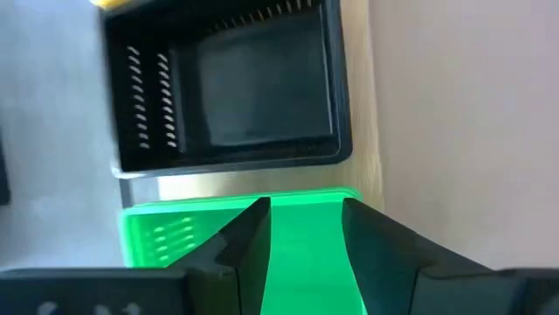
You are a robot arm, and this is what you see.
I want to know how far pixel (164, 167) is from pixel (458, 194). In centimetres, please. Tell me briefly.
Roughly 22.7 cm in a straight line.
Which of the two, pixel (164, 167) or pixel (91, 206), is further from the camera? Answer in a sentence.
I'd go with pixel (91, 206).
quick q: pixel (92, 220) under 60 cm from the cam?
yes
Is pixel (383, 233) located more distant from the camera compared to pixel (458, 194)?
no
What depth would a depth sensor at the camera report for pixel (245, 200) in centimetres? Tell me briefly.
Maybe 17.1 cm.
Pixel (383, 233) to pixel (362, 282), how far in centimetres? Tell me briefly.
Best guess: 2.1 cm.
